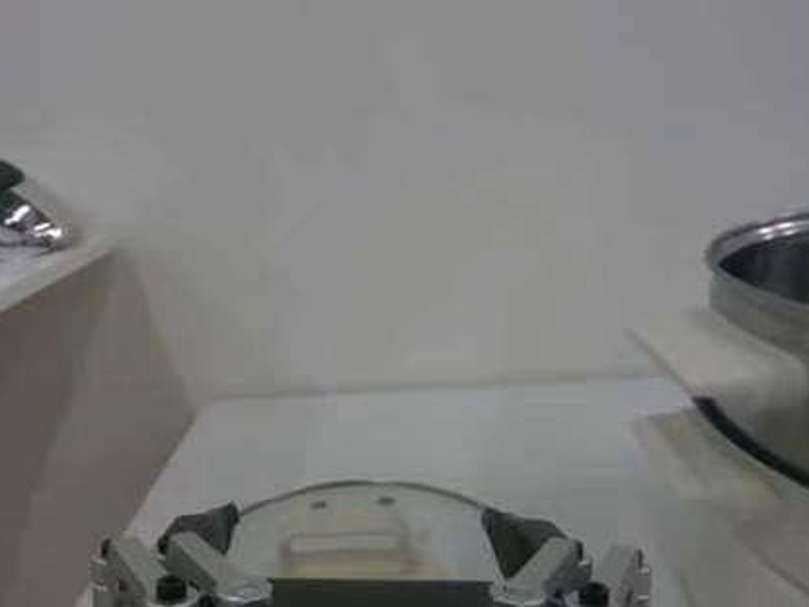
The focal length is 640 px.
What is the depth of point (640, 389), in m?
0.659
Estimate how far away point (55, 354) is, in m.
0.771
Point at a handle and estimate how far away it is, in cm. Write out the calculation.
Pixel: (730, 367)
Endpoints: (647, 323), (796, 405)
Size in the image = √((796 − 647)² + (405 − 323)²) = 170 px
Physical size ≈ 7.7 cm
Depth = focal length × physical size ÷ size in the image = 640 × 7.7 ÷ 170 = 29.0 cm
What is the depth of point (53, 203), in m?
0.683
